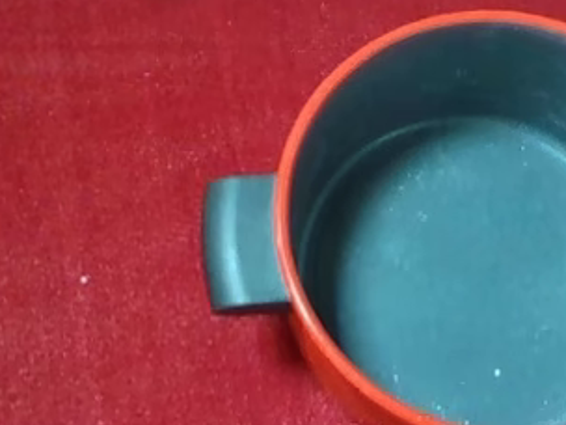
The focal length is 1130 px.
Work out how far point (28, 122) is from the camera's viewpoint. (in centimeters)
Around 43.6 cm.
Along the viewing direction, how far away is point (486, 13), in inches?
Around 14.8 in.
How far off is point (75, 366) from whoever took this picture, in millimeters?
Around 404 mm.
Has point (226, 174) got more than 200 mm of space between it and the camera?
Yes.
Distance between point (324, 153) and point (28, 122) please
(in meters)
Around 0.117 m.
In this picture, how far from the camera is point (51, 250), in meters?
Around 0.419 m.
